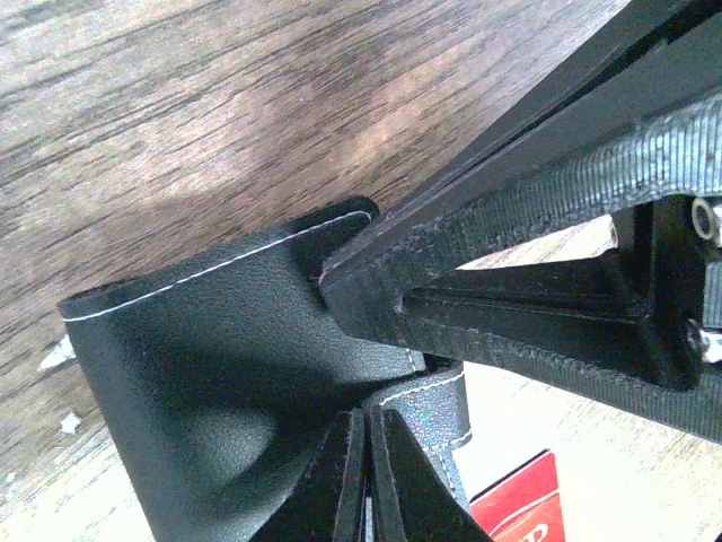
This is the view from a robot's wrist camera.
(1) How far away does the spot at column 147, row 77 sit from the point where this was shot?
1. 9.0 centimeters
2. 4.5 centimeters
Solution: 1
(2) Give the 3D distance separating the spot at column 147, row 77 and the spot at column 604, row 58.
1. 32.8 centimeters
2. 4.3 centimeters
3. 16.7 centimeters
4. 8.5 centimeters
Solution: 4
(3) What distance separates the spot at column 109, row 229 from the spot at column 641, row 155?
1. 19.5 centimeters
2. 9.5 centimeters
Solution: 2
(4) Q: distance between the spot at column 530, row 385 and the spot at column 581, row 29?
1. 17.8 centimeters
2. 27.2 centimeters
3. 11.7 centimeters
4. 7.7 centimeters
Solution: 3
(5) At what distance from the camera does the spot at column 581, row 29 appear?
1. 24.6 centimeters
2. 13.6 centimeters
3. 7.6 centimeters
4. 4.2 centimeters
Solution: 2
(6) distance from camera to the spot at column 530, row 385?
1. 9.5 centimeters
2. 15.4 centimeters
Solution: 2
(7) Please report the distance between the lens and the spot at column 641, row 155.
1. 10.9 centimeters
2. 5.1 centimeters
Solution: 2
